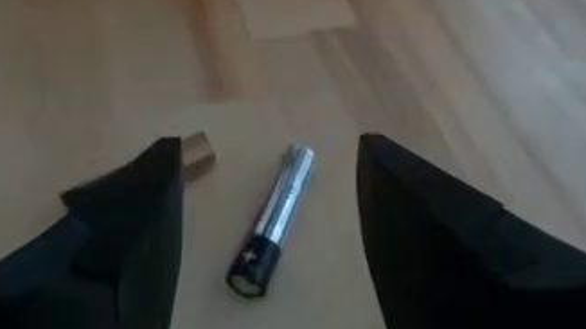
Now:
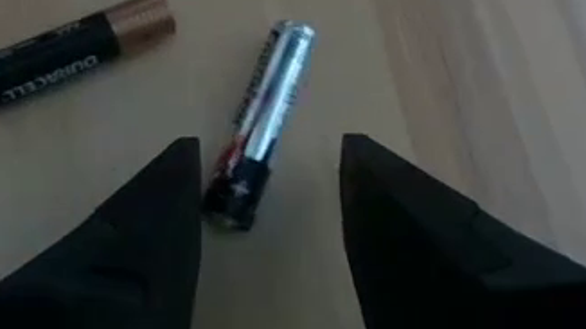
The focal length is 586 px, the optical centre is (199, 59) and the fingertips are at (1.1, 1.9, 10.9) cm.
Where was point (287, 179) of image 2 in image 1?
[298, 263]
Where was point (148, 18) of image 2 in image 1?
[199, 152]
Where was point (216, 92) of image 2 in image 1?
[244, 204]
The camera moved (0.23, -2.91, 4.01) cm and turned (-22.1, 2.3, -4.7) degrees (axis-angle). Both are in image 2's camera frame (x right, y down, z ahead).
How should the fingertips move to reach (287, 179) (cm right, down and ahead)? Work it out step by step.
Same point in image 1: (298, 263)
Lens distortion: small
Without the rotation = (298, 263) rotated by (22.1, -2.3, 4.7) degrees = (262, 35)
Parallax in y = 35 - 179 = -144 px
Pixels from centre = 35 - 59 = -24 px
Depth = (focal length · move down - pixels from centre · move ahead) / parallax = (586 · (-2.91) - (-24) · 4.01) / (-144) = (-1705.26 - (-96.24)) / (-144) = -1609.02 / (-144) = 11.2 cm
Right of the camera = (x - centre x) · depth / focal length = (287 - 199) · 11.2 / 586 = 1.7 cm
Down from the camera = (y - centre y) · depth / focal length = (179 - 59) · 11.2 / 586 = 2.3 cm
Offset = (right, down, depth) - fingertips = (1.7, 2.3, 11.2) - (1.1, 1.9, 10.9) = (0.6, 0.4, 0.3) cm
If I closed now, would that point be between the fingertips? yes
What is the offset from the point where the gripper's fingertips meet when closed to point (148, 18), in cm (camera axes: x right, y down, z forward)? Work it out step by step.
Same point in image 1: (199, 152)
Lens distortion: small
Without the rotation = (199, 152) rotated by (22.1, -2.3, 4.7) degrees = (177, -78)
Parallax in y = -78 - 18 = -96 px
Pixels from centre = -78 - 59 = -137 px
Depth = (focal length · move down - pixels from centre · move ahead) / parallax = (586 · (-2.91) - (-137) · 4.01) / (-96) = (-1705.26 - (-549.37)) / (-96) = -1155.89 / (-96) = 12.0 cm
Right of the camera = (x - centre x) · depth / focal length = (148 - 199) · 12.0 / 586 = -1.0 cm
Down from the camera = (y - centre y) · depth / focal length = (18 - 59) · 12.0 / 586 = -0.8 cm
Offset = (right, down, depth) - fingertips = (-1.0, -0.8, 12.0) - (1.1, 1.9, 10.9) = (-2.1, -2.7, 1.1) cm
If I closed now, would that point be between the fingertips? no
